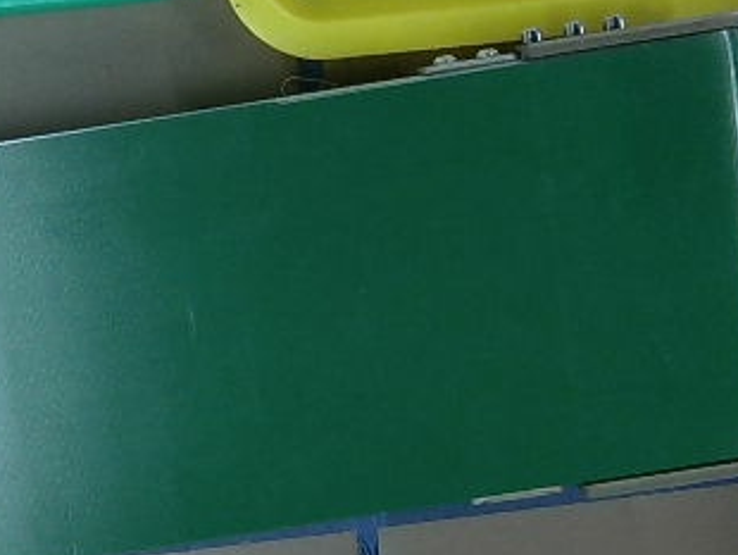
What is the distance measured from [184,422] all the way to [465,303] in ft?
0.351

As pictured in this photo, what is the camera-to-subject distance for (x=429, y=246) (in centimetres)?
38.5

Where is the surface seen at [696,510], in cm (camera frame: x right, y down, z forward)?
(13.7, 9.8, 48.1)

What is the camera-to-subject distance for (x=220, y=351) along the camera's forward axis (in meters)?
0.388

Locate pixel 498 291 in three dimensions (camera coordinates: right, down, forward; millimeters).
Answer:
(45, 5, 389)

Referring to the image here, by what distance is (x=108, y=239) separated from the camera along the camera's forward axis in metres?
0.379

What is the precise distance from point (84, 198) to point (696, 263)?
213mm

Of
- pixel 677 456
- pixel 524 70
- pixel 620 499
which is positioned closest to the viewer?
pixel 524 70

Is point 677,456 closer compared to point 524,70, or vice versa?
point 524,70

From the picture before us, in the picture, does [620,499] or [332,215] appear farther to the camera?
[620,499]

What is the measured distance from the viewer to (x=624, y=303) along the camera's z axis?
391mm

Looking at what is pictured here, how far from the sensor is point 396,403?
393 millimetres

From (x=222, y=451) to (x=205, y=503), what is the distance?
0.020 meters

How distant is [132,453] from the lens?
393mm

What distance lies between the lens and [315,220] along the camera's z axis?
38.1 cm

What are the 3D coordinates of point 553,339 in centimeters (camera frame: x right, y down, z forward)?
(6.4, 2.1, 39.2)

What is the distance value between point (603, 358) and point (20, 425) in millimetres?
206

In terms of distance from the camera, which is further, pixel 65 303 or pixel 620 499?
pixel 620 499

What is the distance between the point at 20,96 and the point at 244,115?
11.7 centimetres

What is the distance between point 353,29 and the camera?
0.409 m

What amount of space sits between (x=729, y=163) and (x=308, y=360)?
0.161 m

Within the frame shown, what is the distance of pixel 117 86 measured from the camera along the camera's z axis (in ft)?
1.433

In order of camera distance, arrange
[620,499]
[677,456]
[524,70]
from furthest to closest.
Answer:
[620,499]
[677,456]
[524,70]
